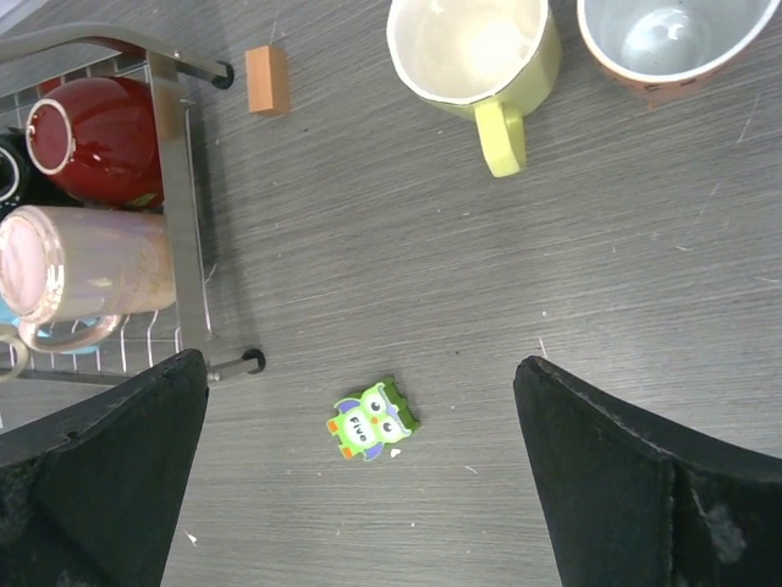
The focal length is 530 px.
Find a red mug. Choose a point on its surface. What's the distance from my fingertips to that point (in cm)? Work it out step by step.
Where the fingertips would meet: pixel (359, 364), depth ≈ 14.9 cm
Red mug: pixel (97, 141), depth ≈ 40.2 cm
Ahead = object depth - fingertip depth = 40.2 - 14.9 = 25.3 cm
Right of the fingertips ≈ -20.6 cm
Down from the fingertips ≈ -14.0 cm
Total distance = √(ahead² + right² + down²) = √(25.3² + (-20.6)² + (-14.0)²) = 35.5 cm
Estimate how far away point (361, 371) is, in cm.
45.2
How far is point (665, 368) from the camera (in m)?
0.35
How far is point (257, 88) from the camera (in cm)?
43.4
